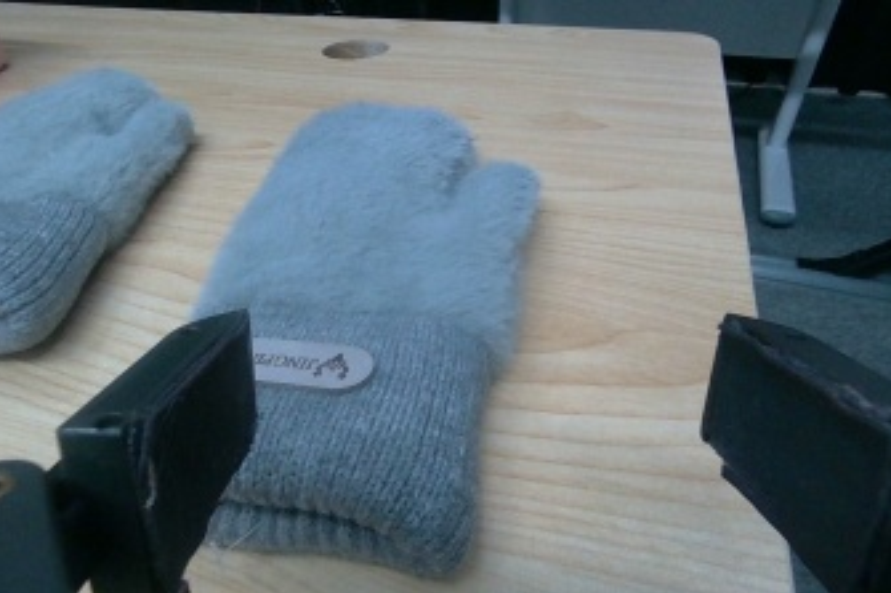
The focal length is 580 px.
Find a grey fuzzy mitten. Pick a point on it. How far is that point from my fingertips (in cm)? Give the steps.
Where the fingertips would meet: pixel (467, 352), depth ≈ 11.2 cm
Grey fuzzy mitten: pixel (371, 259), depth ≈ 17.3 cm
Forward = object depth - fingertip depth = 17.3 - 11.2 = 6.1 cm
Right of the fingertips ≈ -2.4 cm
Down from the fingertips ≈ -2.4 cm
Distance = sqrt(forward^2 + right^2 + down^2) = sqrt(6.1^2 + (-2.4)^2 + (-2.4)^2) = 7.0 cm
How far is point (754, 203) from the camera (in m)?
1.29
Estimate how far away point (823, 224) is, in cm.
123.3
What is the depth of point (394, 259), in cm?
17.5
